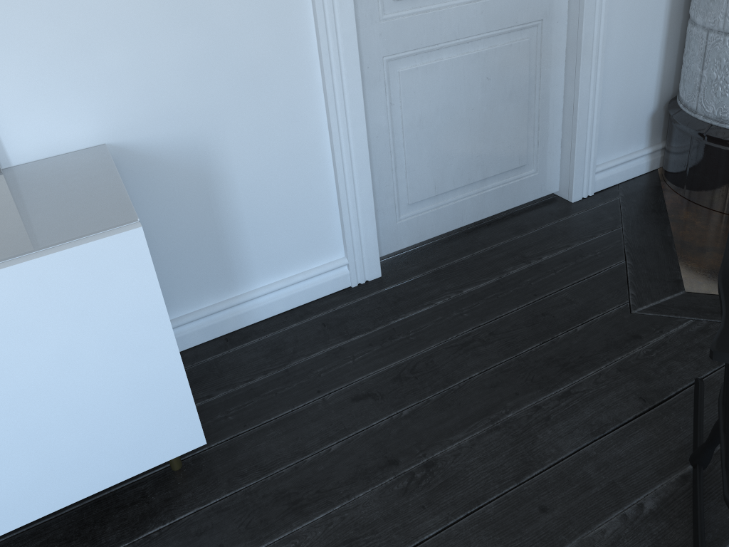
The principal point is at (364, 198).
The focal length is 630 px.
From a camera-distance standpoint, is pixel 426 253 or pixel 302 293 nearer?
pixel 302 293

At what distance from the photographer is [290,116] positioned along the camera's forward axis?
192 centimetres

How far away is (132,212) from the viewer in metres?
9.37

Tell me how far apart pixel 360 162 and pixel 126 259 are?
38.1 inches

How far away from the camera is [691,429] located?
5.15 ft

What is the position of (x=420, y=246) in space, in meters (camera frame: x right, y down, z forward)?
(0.22, 0.19, 2.45)

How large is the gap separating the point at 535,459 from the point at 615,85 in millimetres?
1607

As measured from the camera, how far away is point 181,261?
1933 mm

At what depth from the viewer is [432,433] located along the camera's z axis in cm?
164

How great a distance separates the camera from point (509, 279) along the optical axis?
220 cm

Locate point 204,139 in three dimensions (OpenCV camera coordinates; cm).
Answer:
(-46, -17, 182)

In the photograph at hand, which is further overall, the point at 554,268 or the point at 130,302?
the point at 554,268

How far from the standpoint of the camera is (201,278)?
199cm

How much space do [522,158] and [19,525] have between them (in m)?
2.01

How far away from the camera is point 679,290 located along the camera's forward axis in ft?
6.75

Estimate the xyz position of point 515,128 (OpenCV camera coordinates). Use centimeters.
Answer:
(59, -27, 245)

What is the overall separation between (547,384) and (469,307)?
0.40 meters

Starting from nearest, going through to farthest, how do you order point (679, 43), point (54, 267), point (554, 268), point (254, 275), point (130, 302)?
1. point (54, 267)
2. point (130, 302)
3. point (254, 275)
4. point (554, 268)
5. point (679, 43)

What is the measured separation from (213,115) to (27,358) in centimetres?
83

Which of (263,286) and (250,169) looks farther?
(263,286)

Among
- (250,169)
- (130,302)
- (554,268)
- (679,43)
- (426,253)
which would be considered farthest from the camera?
(679,43)

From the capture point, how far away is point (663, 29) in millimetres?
2557

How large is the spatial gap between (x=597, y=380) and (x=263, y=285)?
3.52 ft
